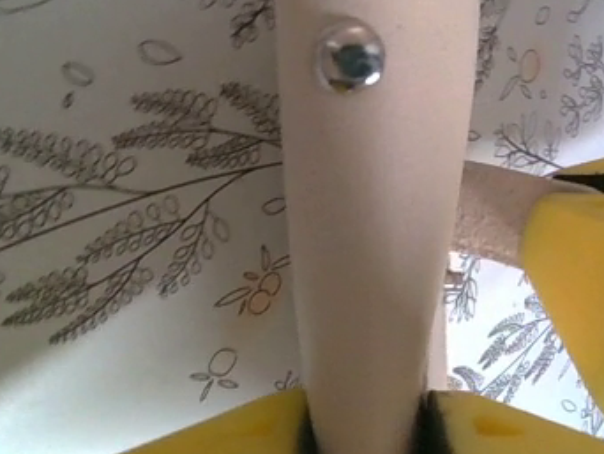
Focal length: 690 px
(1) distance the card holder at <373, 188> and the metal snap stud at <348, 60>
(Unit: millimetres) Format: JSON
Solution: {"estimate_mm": 13}
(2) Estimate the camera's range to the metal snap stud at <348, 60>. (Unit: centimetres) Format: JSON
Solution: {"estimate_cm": 6.4}
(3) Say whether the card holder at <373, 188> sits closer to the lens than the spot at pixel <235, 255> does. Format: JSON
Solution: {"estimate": true}
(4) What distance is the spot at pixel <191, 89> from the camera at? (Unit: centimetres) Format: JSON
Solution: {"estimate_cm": 11.2}
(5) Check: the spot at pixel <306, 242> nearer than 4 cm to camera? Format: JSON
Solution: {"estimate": false}
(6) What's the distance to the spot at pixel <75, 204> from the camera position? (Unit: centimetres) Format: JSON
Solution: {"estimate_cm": 10.5}
